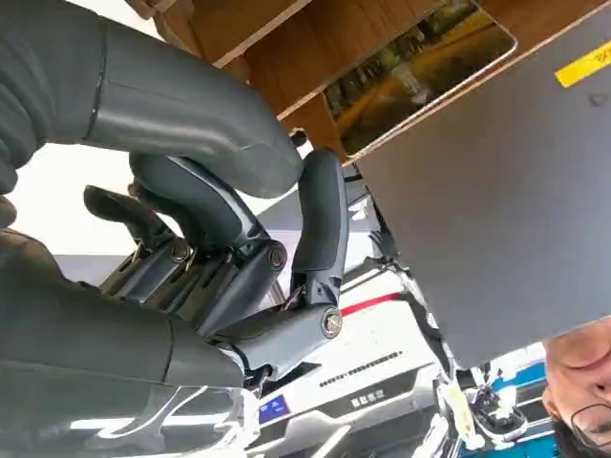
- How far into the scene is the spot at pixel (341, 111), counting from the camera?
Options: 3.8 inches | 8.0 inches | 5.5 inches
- 5.5 inches
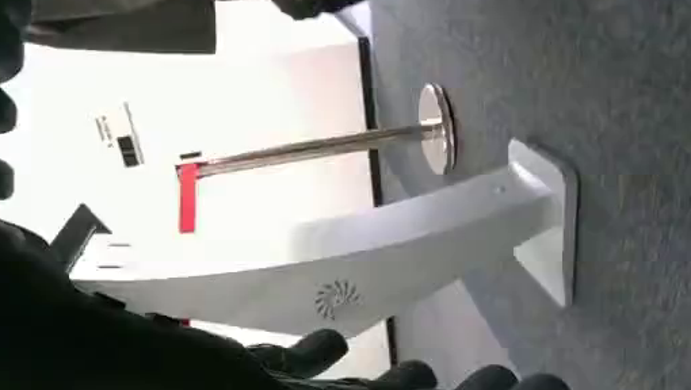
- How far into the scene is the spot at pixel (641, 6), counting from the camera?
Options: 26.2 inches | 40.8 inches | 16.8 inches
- 40.8 inches
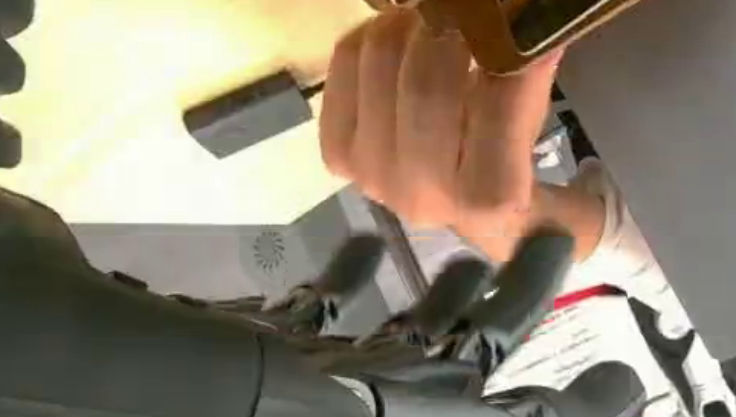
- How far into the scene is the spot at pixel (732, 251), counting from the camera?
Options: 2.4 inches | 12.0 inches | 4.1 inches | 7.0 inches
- 12.0 inches
